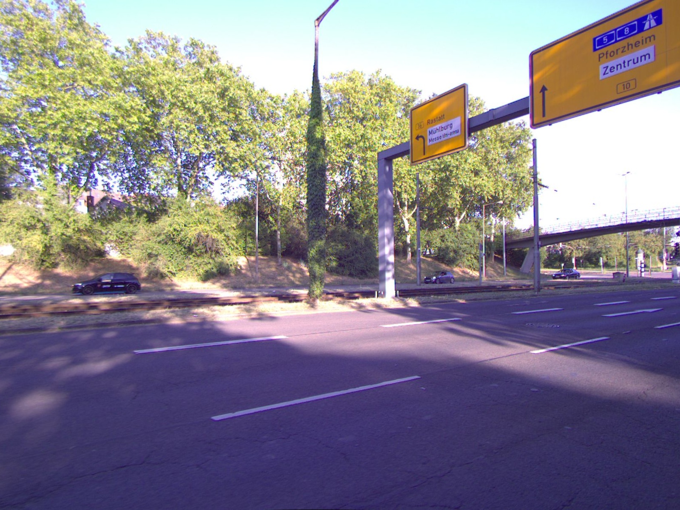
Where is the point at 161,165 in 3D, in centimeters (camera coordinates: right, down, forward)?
(-1566, -751, 3597)

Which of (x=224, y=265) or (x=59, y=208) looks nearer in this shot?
(x=59, y=208)

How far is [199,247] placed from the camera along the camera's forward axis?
35.9 metres

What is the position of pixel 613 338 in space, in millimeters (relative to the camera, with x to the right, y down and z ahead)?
(5698, 1667, 9015)

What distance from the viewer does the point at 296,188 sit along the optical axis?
4902 centimetres

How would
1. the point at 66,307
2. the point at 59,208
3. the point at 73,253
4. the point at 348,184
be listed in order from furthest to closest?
the point at 348,184
the point at 73,253
the point at 59,208
the point at 66,307

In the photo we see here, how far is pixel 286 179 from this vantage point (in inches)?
1928

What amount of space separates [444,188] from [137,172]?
40733 mm

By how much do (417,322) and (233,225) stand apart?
1291 inches

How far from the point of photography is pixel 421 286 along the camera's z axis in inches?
1111

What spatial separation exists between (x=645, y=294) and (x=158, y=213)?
4024 cm

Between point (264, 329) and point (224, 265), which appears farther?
point (224, 265)

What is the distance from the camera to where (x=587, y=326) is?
35.1ft

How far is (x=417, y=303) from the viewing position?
16.0 metres

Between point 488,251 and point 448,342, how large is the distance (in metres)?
64.4

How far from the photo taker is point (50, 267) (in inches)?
1223

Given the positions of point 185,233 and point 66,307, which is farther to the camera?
point 185,233

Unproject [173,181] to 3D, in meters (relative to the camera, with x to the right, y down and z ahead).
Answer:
(-16.08, -6.83, 39.67)

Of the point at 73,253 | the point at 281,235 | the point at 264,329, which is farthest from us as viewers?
the point at 281,235

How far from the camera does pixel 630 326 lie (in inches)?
423

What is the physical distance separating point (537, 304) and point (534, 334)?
7.64 m

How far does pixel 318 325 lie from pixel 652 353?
651 centimetres

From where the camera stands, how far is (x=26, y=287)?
27.6 meters
